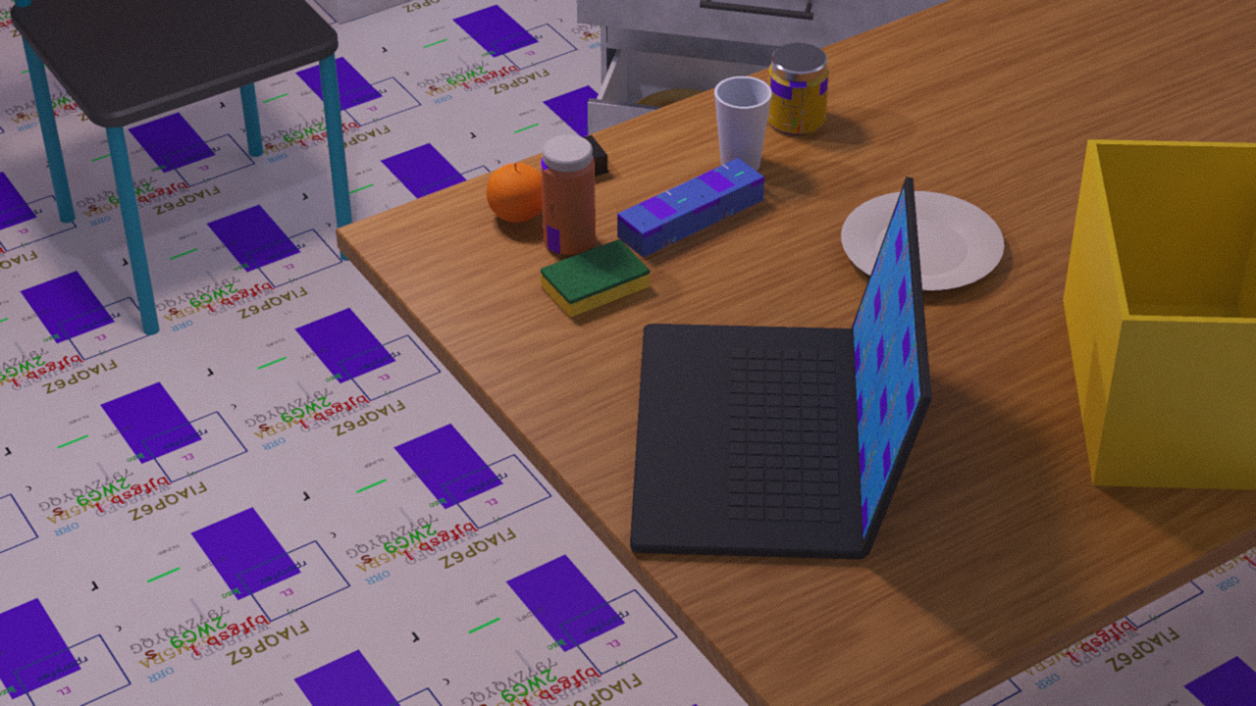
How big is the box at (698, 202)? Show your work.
Actual size ~ 18.9 cm
Edges: (621, 239), (760, 173)
Size in pixels = sqrt((760 - 621)**2 + (239 - 173)**2) = 154 px
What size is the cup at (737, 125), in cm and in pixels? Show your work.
Actual size ~ 10.0 cm
Edges: (733, 158), (745, 76)
Size in pixels = sqrt((745 - 733)**2 + (158 - 76)**2) = 83 px
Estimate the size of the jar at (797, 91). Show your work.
Actual size ~ 11.1 cm
Edges: (797, 134), (799, 43)
Size in pixels = sqrt((799 - 797)**2 + (134 - 43)**2) = 91 px
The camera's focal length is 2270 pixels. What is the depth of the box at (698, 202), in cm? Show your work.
Depth = focal length * actual size / size in pixels = 2270 * 18.9 / 154 = 278.6 cm
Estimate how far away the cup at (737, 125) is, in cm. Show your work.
Depth = focal length * actual size / size in pixels = 2270 * 10.0 / 83 = 273.5 cm
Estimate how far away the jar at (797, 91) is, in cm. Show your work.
Depth = focal length * actual size / size in pixels = 2270 * 11.1 / 91 = 276.9 cm
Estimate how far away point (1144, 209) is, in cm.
245.2
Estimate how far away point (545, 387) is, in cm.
243.9
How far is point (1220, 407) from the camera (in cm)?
224.4
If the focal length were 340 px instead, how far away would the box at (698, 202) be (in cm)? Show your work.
Depth = focal length * actual size / size in pixels = 340 * 18.9 / 154 = 41.7 cm
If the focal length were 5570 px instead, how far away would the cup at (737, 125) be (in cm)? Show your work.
Depth = focal length * actual size / size in pixels = 5570 * 10.0 / 83 = 671.1 cm
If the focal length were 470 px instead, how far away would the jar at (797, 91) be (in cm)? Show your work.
Depth = focal length * actual size / size in pixels = 470 * 11.1 / 91 = 57.3 cm
